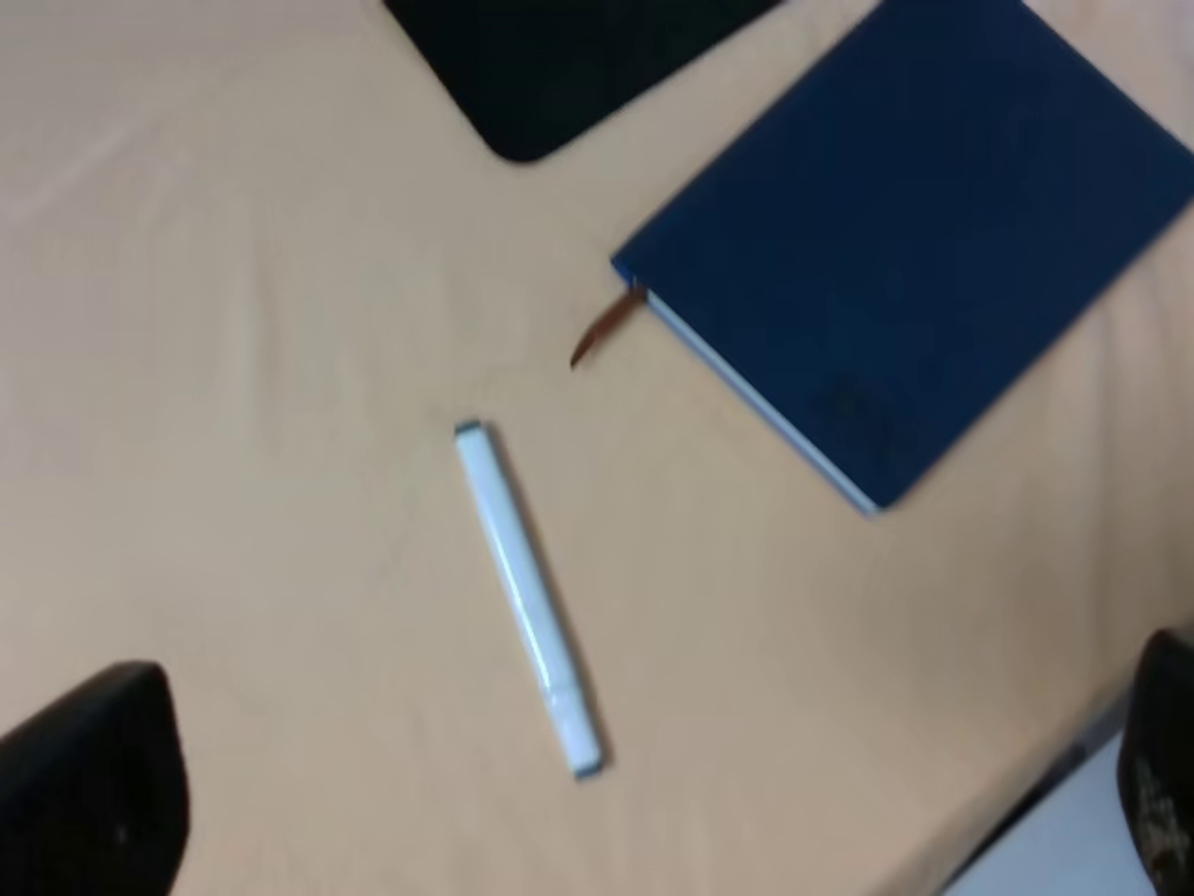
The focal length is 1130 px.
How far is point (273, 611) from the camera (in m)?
0.465
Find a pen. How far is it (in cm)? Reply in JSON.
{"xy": [527, 594], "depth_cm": 46.1}
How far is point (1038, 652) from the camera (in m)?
0.472
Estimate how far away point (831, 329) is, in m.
0.486
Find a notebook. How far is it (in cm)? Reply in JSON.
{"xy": [915, 243], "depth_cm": 49.3}
